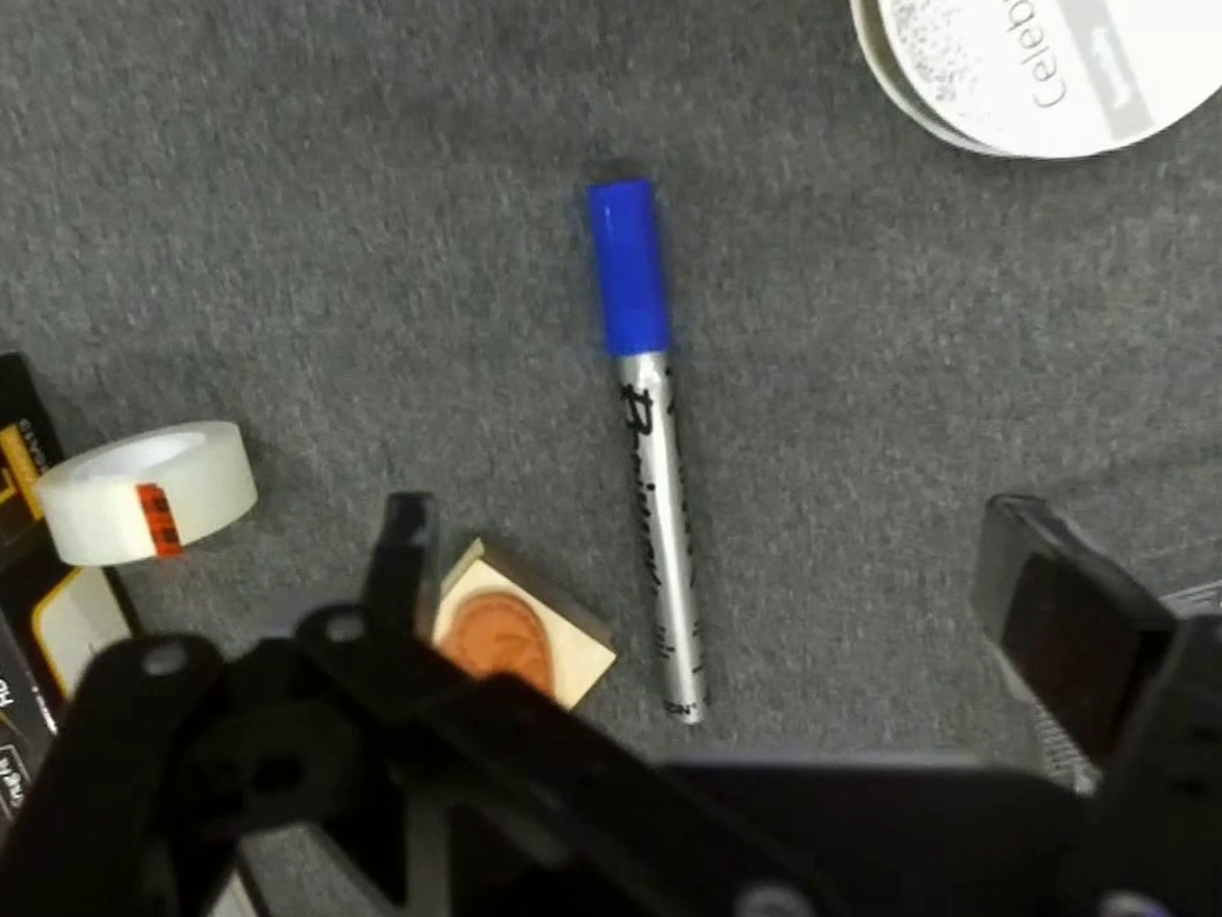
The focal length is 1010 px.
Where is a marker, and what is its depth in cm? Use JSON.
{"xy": [622, 209], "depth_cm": 26.3}
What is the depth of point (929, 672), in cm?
31.9
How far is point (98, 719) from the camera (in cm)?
9.8
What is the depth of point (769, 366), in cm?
29.0
